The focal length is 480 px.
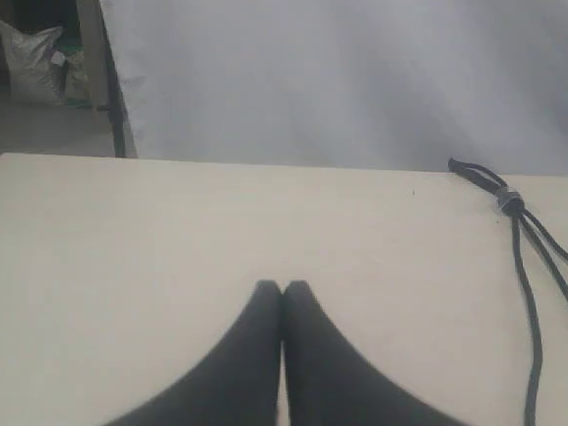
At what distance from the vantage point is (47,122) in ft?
9.318

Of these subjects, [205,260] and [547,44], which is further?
[547,44]

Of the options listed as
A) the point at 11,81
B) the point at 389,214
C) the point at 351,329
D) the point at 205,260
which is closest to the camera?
the point at 351,329

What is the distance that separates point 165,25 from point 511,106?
0.676 meters

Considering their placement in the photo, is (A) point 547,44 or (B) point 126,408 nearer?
(B) point 126,408

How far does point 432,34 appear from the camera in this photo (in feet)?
2.902

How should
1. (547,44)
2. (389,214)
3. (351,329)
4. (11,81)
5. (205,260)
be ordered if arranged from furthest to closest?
(11,81), (547,44), (389,214), (205,260), (351,329)

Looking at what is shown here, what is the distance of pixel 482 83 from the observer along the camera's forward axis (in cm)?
91.8

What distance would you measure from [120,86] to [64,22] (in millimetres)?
2603

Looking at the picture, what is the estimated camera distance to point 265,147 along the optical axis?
0.997 metres

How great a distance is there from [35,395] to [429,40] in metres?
0.829

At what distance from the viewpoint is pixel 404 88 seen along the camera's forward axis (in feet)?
3.042

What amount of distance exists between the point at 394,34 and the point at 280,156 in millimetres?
322

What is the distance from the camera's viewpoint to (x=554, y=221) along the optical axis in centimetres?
60.0

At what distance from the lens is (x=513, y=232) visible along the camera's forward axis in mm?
569

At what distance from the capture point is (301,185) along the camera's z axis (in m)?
0.682

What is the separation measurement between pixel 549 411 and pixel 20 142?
2780 millimetres

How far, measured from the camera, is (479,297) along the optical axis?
1.510 ft

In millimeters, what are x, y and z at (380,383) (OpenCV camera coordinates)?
(14, 25, 73)

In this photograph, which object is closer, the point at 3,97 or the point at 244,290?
the point at 244,290

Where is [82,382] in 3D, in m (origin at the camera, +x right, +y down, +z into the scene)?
(-0.145, 0.122, 0.358)

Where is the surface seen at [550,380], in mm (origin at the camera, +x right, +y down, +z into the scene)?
(201, 126, 372)
